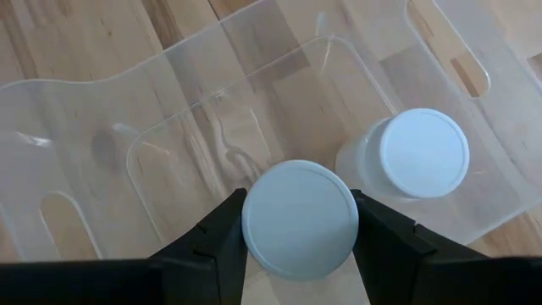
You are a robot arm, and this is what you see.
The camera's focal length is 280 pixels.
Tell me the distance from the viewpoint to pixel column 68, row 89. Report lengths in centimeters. approximately 19.3 cm
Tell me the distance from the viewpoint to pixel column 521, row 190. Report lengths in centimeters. approximately 17.0 cm
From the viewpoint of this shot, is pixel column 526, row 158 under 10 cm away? no
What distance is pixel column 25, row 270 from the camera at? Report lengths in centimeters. approximately 3.5 cm
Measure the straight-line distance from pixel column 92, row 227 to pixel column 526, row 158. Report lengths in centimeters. approximately 28.3 cm
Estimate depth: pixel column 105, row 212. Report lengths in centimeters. approximately 17.8 cm
